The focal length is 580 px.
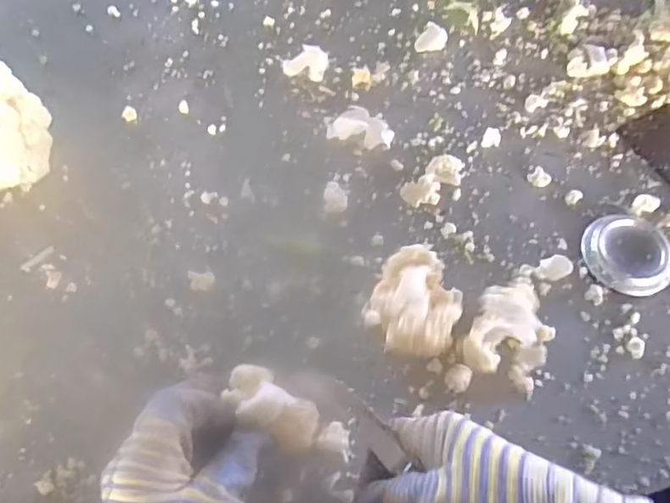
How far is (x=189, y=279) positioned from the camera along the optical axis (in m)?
0.398

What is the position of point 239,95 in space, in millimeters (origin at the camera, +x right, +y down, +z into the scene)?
(-79, -130, 480)

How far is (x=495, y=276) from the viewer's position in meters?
0.405

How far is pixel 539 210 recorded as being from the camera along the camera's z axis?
43.1cm

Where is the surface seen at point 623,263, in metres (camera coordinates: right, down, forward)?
(0.202, 0.009, 0.403)

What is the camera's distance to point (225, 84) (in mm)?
488

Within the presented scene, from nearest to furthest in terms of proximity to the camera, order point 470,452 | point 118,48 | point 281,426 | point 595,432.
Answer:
point 470,452, point 281,426, point 595,432, point 118,48

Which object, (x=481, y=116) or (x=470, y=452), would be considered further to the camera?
(x=481, y=116)

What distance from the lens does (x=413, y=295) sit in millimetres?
356

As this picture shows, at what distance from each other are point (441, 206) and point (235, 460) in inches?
9.21

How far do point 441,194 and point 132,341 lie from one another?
24.2cm

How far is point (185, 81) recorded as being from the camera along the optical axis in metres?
0.487

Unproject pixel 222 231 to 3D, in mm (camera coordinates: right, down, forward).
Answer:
(-82, -15, 420)

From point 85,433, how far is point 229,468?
113mm

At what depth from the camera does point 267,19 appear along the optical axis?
1.703ft

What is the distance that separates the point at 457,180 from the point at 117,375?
275 mm

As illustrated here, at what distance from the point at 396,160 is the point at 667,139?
0.214 meters

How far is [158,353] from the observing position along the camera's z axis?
37.3 centimetres

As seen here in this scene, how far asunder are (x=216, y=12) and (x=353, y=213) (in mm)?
248

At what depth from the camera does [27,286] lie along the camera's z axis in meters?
0.399

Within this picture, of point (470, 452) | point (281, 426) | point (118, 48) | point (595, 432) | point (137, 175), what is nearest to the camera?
point (470, 452)

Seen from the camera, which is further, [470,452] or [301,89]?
[301,89]

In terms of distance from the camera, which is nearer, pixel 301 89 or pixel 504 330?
pixel 504 330
